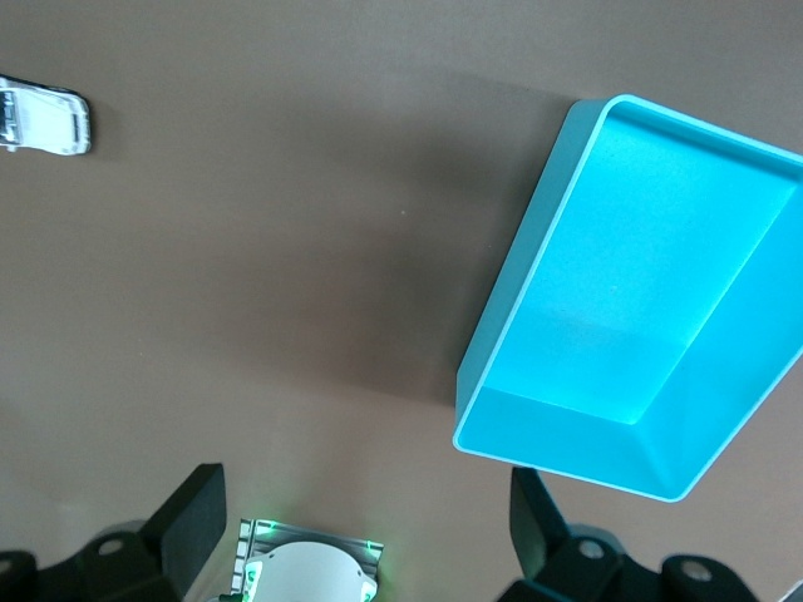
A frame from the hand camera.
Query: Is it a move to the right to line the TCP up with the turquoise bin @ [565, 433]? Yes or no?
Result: Yes.
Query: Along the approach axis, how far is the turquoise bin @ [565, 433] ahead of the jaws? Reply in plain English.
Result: Looking down the gripper's axis, the fingertips are behind the turquoise bin @ [565, 433] by 330 mm.
